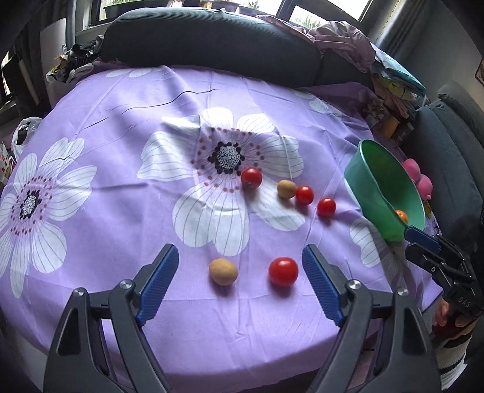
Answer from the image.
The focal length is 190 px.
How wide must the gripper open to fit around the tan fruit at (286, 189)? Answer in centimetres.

2.6 cm

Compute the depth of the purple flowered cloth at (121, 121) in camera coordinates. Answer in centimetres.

23.4 cm

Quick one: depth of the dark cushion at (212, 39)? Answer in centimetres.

39.5 cm

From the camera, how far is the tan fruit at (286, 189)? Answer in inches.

9.4 in

